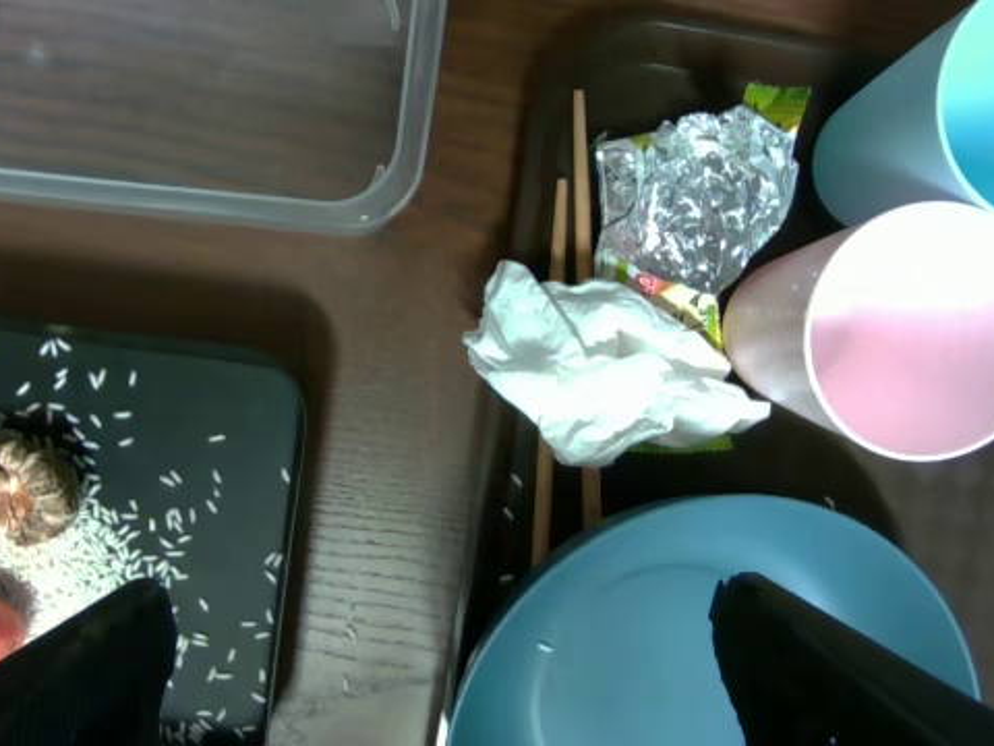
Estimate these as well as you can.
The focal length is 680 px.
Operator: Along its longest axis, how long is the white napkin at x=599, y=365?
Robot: About 97 mm.
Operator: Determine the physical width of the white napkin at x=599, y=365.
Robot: About 62 mm.
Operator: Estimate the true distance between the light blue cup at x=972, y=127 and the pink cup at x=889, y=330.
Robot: About 85 mm.
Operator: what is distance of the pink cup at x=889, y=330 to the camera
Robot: About 244 mm.
